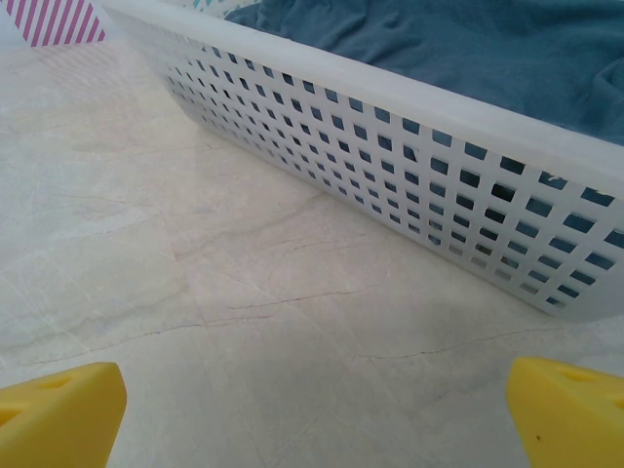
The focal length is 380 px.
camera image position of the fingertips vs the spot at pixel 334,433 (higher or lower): higher
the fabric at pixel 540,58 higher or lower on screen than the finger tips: higher
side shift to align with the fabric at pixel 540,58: 146 millimeters right
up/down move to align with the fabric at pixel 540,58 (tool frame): 67 millimeters up
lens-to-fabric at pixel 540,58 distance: 242 millimeters
